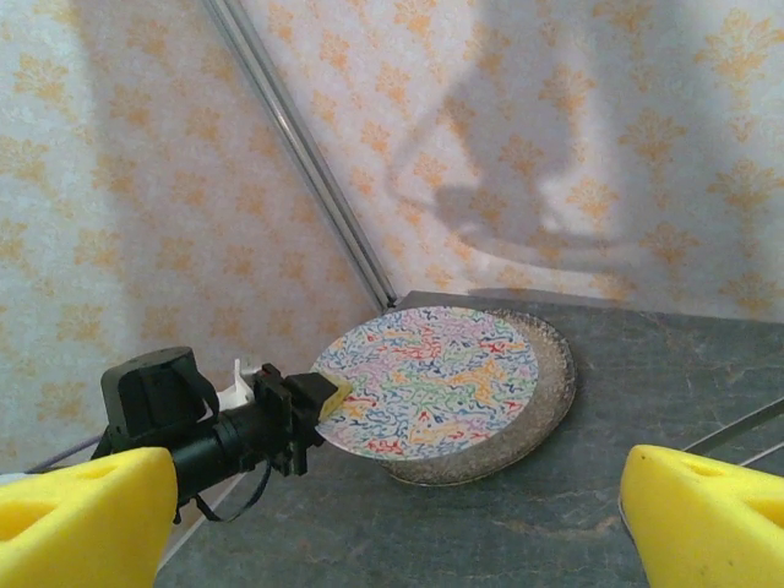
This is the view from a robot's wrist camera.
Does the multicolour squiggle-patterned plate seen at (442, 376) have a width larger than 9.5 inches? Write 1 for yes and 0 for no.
0
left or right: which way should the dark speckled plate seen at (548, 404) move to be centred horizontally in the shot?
left
